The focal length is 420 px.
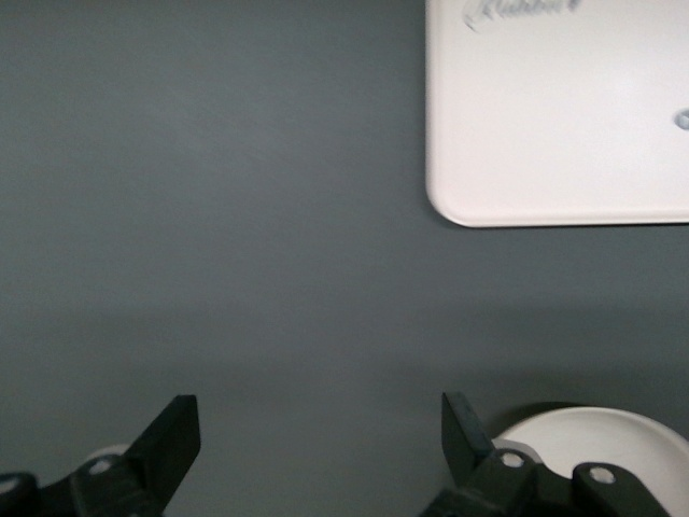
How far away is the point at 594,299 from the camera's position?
1.139 feet

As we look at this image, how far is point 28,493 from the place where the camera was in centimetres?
9.8

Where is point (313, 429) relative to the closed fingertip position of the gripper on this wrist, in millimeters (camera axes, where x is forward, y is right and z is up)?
(234, -22, -97)

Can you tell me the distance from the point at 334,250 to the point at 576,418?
25.3 cm

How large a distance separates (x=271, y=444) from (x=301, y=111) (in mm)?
315

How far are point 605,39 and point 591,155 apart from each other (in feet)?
0.292

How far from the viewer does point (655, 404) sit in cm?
35.0

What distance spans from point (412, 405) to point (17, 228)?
43.0 centimetres

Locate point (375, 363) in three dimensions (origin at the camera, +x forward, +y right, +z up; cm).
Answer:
(38.1, 2.5, -9.2)

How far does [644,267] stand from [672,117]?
11.8 centimetres

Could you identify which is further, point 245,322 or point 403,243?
point 245,322

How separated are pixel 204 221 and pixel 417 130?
0.210 m

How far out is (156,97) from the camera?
1.253 ft

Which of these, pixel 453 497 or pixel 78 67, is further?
pixel 78 67

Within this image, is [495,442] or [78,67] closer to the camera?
[495,442]

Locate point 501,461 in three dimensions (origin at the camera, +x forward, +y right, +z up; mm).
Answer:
(106, 39, -51)

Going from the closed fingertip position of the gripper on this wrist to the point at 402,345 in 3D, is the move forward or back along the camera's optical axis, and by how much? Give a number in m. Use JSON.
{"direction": "forward", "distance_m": 0.211}

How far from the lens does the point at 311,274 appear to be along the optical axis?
38.0 centimetres

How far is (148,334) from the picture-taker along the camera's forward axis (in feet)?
1.352

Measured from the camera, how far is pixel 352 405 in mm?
389

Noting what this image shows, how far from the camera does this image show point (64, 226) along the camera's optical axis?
1.351 feet

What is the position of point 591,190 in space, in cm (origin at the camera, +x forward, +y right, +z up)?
(33.6, 19.8, 5.9)

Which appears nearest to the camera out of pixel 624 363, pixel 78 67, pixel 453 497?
pixel 453 497

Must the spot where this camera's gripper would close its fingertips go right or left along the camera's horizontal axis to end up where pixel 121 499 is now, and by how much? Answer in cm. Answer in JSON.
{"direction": "left", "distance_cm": 3.9}

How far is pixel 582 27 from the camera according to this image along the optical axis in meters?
0.324

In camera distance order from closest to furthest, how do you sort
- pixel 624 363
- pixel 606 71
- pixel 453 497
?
pixel 453 497 → pixel 606 71 → pixel 624 363

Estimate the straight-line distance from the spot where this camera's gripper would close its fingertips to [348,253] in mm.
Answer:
221
